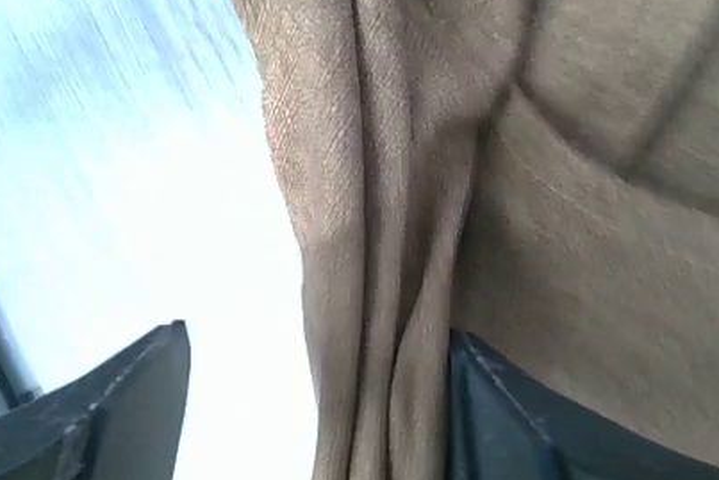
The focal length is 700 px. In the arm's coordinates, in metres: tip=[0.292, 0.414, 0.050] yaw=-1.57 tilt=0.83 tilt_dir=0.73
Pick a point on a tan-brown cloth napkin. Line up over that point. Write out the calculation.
Tan-brown cloth napkin: pixel (577, 74)
Going straight down, the gripper lands at: (310, 344)
Gap right in the picture ~ 0.041 m
Gap up in the picture ~ 0.056 m
Picture right, in the arm's axes = (cos(yaw), sin(yaw)) = (cos(-1.57), sin(-1.57)) = (0.001, -1.000)
Picture up, in the arm's axes = (-sin(yaw), cos(yaw)) = (1.000, 0.001)
Move = gap right * picture right + gap up * picture up = 0.041 * (0.001, -1.000) + 0.056 * (1.000, 0.001) = (0.056, -0.041) m
Target = tip + move = (0.292, 0.414) + (0.056, -0.041) = (0.348, 0.373) m
Length of the move = sqrt(0.056**2 + (-0.041)**2) = 0.069 m
Lined up before moving (within 0.02 m)? 0.069 >= 0.02, so no
